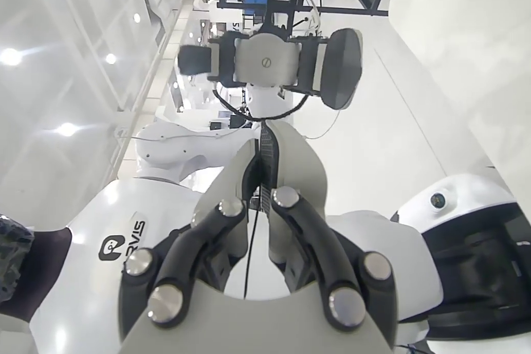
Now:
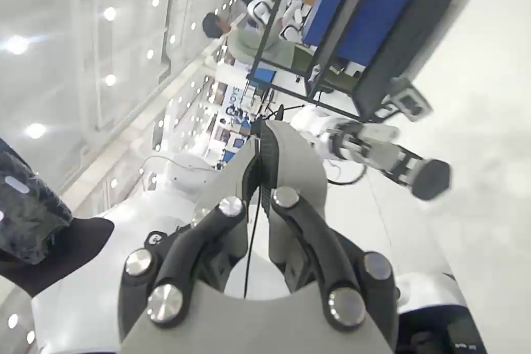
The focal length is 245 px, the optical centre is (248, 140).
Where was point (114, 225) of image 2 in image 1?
[73, 235]
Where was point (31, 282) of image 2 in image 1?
[20, 310]
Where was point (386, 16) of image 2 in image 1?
out of view
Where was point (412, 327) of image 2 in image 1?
[463, 230]
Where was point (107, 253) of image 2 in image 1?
[68, 272]
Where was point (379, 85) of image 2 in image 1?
out of view
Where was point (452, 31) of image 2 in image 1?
out of view
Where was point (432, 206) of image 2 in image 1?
[472, 101]
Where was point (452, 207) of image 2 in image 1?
[503, 97]
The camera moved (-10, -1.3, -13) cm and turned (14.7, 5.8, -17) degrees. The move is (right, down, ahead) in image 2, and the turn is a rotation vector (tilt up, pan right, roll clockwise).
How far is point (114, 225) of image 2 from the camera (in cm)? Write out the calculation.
In image 1: (73, 235)
Lens distortion: too large to triangulate
Depth by eye ≈ 40.7 cm
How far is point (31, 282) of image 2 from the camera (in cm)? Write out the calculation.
In image 1: (20, 310)
Lens distortion: too large to triangulate
Depth by eye ≈ 35.3 cm
